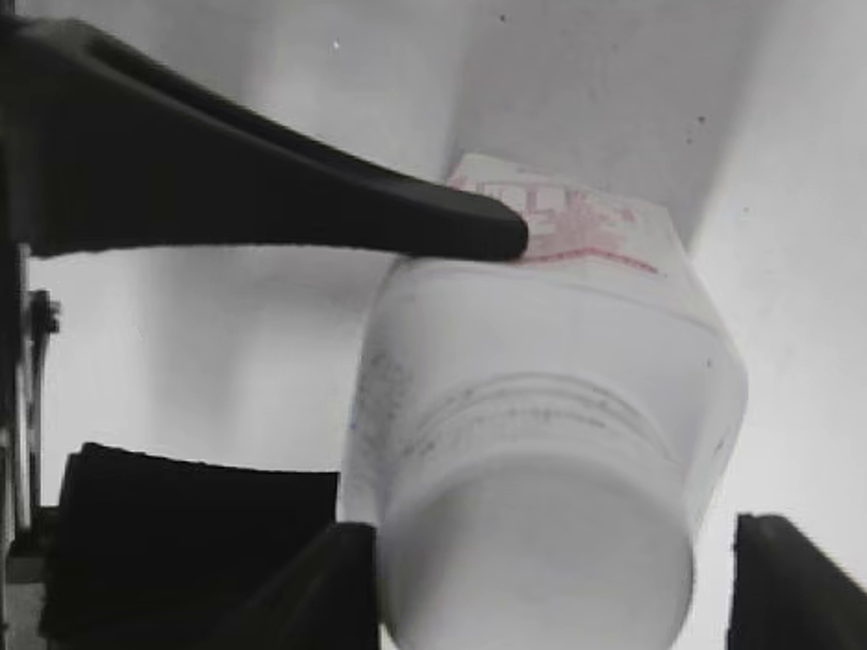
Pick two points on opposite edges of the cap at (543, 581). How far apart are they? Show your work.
Actual span ≈ 3.7 cm
Edges: (380, 581), (691, 581)
Span in the image = 691 - 380 = 311 px
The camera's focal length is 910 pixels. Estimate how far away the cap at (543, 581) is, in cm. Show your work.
Distance from the camera = focal length * actual span / span in the image = 910 * 3.7 / 311 = 10.8 cm
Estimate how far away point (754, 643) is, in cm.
10.9
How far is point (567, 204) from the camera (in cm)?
17.2
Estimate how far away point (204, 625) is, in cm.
13.7
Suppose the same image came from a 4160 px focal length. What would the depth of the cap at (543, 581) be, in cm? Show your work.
Distance from the camera = focal length * actual span / span in the image = 4160 * 3.7 / 311 = 49.5 cm
